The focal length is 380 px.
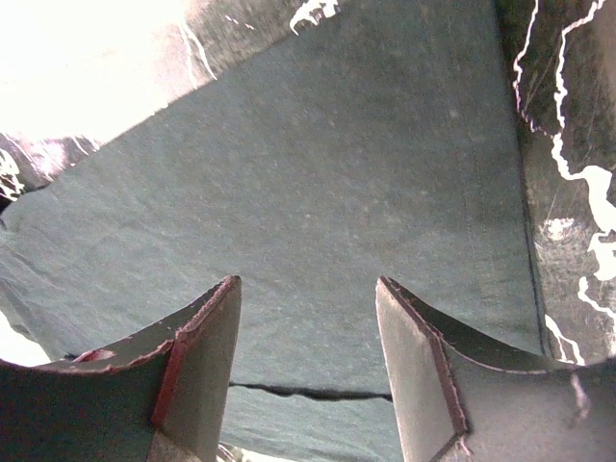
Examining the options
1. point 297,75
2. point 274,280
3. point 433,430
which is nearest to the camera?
point 433,430

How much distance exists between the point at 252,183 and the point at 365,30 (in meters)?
0.095

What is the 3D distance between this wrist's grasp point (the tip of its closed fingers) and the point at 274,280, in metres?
0.097

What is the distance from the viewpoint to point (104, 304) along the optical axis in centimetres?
38.4

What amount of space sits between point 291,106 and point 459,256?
0.337 feet

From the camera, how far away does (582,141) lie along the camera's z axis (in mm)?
127

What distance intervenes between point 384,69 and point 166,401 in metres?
0.128

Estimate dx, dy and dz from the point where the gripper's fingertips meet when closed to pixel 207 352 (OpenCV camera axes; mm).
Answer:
(-26, 12, -48)

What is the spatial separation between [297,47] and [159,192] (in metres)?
0.137

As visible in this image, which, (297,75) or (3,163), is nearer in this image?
(297,75)

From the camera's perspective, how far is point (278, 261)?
0.230m

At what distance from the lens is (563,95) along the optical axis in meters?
0.122

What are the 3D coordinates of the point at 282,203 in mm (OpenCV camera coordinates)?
(-16, -17, 201)

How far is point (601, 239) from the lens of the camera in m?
0.144

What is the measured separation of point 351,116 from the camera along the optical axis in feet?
0.511

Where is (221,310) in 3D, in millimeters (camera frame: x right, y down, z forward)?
(-28, 23, 117)

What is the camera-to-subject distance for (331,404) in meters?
0.311

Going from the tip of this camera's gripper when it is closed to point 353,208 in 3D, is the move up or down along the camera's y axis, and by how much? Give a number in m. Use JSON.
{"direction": "up", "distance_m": 0.032}

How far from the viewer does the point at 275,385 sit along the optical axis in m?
0.332

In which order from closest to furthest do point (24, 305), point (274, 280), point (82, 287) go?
1. point (274, 280)
2. point (82, 287)
3. point (24, 305)

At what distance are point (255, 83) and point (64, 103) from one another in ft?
0.453

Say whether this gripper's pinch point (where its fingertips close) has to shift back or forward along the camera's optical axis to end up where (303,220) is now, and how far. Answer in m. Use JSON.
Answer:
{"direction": "forward", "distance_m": 0.052}

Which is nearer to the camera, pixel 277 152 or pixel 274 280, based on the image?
pixel 277 152

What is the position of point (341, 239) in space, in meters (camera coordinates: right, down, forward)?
(0.015, 0.002, 0.198)

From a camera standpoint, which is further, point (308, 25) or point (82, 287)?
point (82, 287)

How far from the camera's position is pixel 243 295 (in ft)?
0.878

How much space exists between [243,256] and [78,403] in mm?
192
